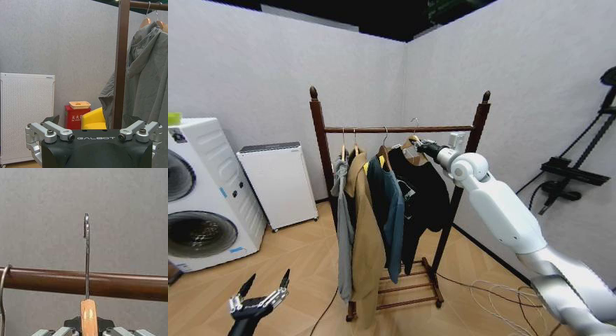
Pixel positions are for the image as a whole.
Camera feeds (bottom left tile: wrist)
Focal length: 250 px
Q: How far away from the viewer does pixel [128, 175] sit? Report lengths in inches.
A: 73.7
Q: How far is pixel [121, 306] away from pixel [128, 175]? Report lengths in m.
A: 0.947
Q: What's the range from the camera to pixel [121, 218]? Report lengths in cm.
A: 186.2
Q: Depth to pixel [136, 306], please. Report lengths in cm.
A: 182.2
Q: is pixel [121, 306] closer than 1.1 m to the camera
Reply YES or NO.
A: NO
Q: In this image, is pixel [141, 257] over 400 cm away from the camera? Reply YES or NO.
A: NO
